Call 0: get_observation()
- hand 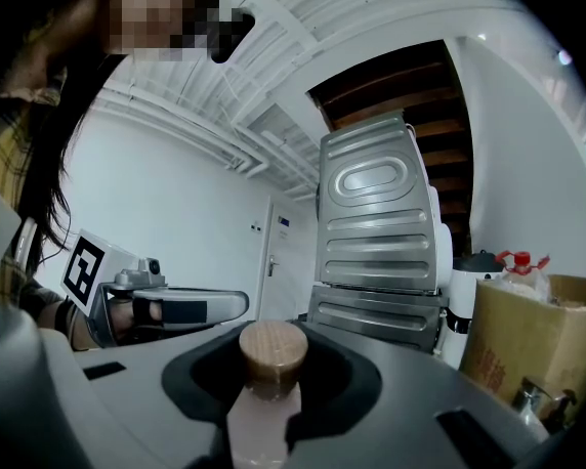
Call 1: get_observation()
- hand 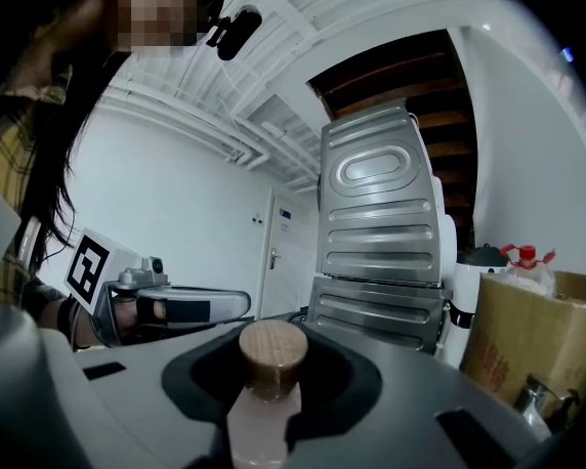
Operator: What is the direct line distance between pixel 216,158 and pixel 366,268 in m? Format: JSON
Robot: {"value_m": 2.08}
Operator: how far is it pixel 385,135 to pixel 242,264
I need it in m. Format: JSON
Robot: {"value_m": 1.95}
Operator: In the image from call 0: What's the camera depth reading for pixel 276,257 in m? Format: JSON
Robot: {"value_m": 2.44}
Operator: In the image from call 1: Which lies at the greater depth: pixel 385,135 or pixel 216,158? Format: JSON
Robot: {"value": "pixel 216,158"}
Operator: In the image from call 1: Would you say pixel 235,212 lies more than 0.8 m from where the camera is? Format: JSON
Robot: {"value": true}
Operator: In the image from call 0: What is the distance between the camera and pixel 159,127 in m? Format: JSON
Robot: {"value_m": 1.15}
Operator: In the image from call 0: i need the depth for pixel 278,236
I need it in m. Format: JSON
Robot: {"value_m": 2.51}
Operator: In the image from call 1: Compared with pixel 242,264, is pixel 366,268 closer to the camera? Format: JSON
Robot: {"value": true}
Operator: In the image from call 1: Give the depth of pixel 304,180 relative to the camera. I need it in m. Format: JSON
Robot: {"value_m": 2.53}
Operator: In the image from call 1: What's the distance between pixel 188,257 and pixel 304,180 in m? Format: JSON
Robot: {"value_m": 2.06}
